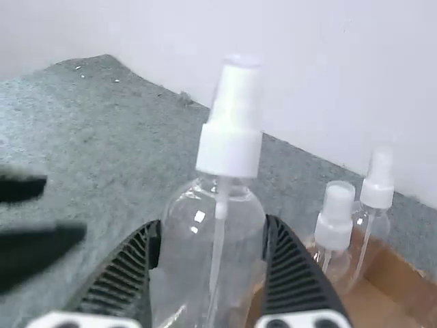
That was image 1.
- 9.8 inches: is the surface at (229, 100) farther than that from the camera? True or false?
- false
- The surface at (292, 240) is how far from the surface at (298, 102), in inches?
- 19.9 inches
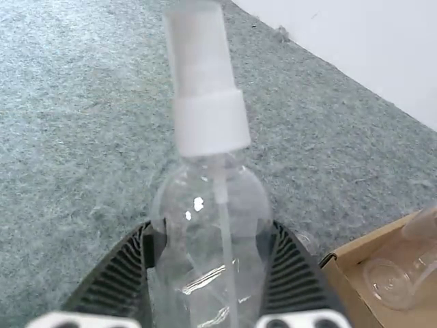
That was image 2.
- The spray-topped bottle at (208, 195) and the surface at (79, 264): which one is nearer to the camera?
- the spray-topped bottle at (208, 195)
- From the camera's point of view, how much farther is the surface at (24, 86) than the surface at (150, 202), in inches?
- 2.3 inches
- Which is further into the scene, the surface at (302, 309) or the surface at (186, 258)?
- the surface at (186, 258)
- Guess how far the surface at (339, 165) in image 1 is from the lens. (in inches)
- 22.8 inches
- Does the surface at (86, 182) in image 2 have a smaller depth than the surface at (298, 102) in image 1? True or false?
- true
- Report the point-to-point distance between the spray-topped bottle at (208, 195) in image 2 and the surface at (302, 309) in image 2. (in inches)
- 2.2 inches
